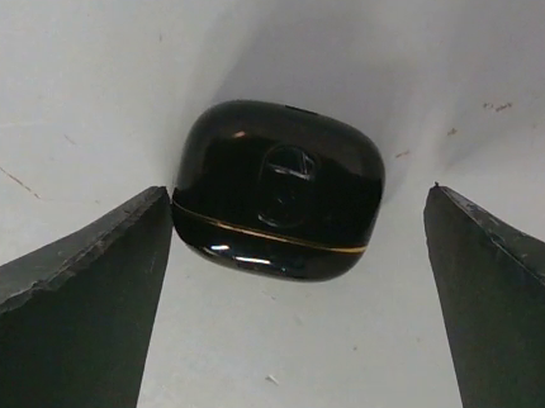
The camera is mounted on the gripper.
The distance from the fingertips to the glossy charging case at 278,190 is 0.014 meters.
